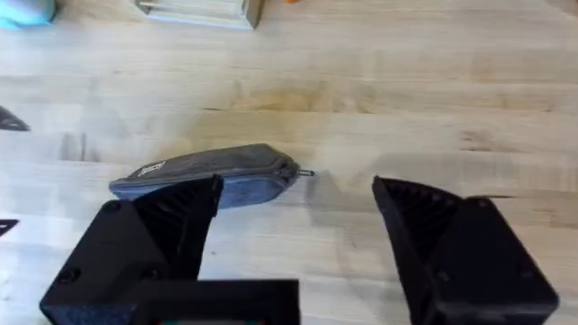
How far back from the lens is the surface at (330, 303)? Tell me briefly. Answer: 45.8 cm, roughly.
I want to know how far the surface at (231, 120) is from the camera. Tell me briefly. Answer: 50.3 cm or so.
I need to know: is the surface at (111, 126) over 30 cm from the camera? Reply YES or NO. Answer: YES
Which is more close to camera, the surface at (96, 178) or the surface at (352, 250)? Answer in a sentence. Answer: The nearer one is the surface at (352, 250).
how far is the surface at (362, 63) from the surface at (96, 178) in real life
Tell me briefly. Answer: Estimated: 44.6 cm.
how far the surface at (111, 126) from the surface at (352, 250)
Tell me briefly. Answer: About 41.8 cm apart.
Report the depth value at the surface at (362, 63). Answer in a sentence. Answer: The depth is 47.5 cm.
